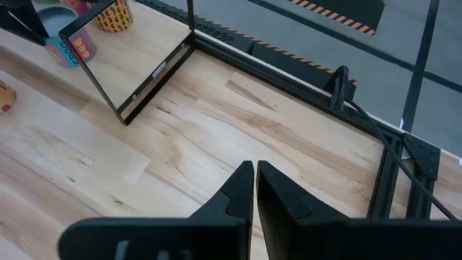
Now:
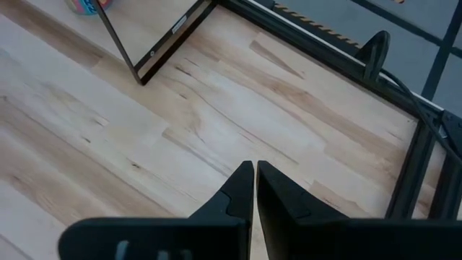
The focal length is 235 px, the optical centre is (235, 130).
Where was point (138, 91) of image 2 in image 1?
[122, 131]
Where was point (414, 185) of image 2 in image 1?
[385, 205]
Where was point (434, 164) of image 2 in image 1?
[403, 184]
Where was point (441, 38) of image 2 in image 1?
[413, 64]
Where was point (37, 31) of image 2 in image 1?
[30, 81]
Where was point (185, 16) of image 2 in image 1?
[164, 62]
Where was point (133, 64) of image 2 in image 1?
[116, 107]
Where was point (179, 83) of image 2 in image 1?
[160, 121]
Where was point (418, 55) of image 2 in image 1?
[394, 80]
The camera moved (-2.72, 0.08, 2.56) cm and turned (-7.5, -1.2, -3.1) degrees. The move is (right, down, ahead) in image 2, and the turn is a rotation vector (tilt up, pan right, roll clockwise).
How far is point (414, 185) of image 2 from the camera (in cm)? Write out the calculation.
Match in image 1: (385, 205)
Lens distortion: small
Corrected for the turn = (385, 205) rotated by (7.5, 1.2, 3.1) degrees = (383, 181)
Parallax in x = 383 - 414 = -31 px
Pixels from centre = 383 - 235 = 148 px
Depth = (focal length * move right - pixels from centre * move ahead) / parallax = (235 * (-2.72) - 148 * 2.56) / (-31) = (-639.2 - 378.88) / (-31) = -1018.08 / (-31) = 32.8 cm
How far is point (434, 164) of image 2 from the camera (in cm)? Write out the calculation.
Match in image 1: (403, 184)
Lens distortion: small
Corrected for the turn = (403, 184) rotated by (7.5, 1.2, 3.1) degrees = (404, 162)
Parallax in x = 404 - 434 = -30 px
Pixels from centre = 404 - 235 = 169 px
Depth = (focal length * move right - pixels from centre * move ahead) / parallax = (235 * (-2.72) - 169 * 2.56) / (-30) = (-639.2 - 432.64) / (-30) = -1071.84 / (-30) = 35.7 cm
